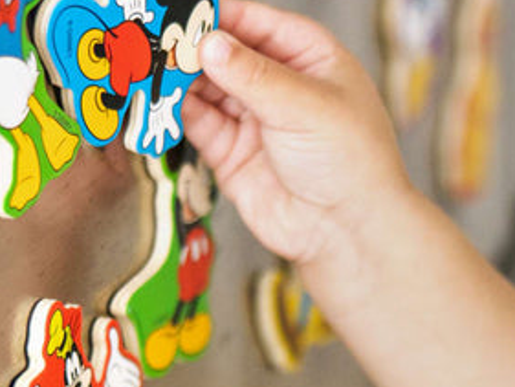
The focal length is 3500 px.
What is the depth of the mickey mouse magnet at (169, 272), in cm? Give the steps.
Edges: (169, 150), (160, 375)
True span: about 5.4 cm
Span in the image = sqrt((169 - 160)^2 + (375 - 150)^2) = 225 px
Distance from the camera = focal length * true span / span in the image = 3500 * 5.4 / 225 = 84.0 cm
